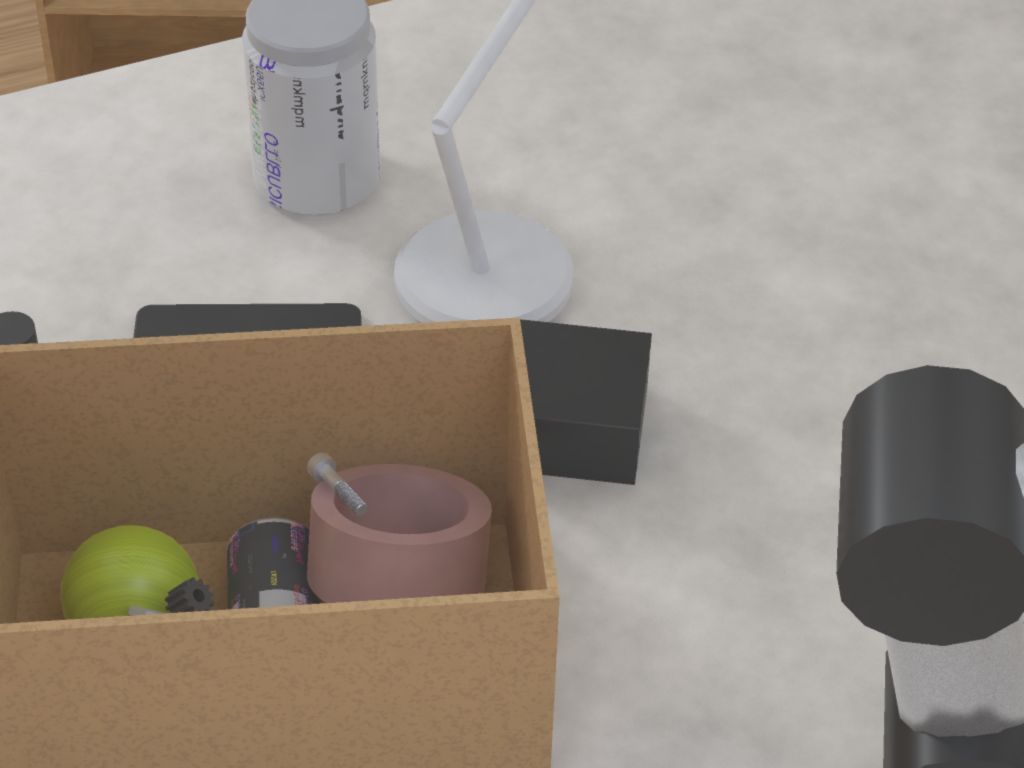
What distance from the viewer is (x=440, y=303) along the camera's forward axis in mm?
1477

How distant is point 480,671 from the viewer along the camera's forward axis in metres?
1.145

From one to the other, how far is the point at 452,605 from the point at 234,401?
0.227m

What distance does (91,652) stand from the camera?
1104mm

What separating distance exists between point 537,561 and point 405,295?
371 millimetres

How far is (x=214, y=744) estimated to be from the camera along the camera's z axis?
1167mm

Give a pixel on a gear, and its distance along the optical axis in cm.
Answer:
(190, 597), 120.6 cm

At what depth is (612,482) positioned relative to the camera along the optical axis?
139.1cm

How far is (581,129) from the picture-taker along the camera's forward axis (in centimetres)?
163.5

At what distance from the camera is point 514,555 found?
130.7 centimetres

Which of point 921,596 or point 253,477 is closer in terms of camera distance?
point 921,596

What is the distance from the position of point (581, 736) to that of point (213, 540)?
25.7 centimetres

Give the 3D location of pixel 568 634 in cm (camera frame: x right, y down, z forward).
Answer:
(3.3, 14.5, 130.8)

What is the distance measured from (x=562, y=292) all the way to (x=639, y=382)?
5.15 inches

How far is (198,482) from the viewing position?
131.0 centimetres

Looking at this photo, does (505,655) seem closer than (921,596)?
No

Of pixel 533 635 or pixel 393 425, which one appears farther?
pixel 393 425

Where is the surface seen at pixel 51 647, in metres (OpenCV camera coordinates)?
(-0.224, 0.128, 1.098)
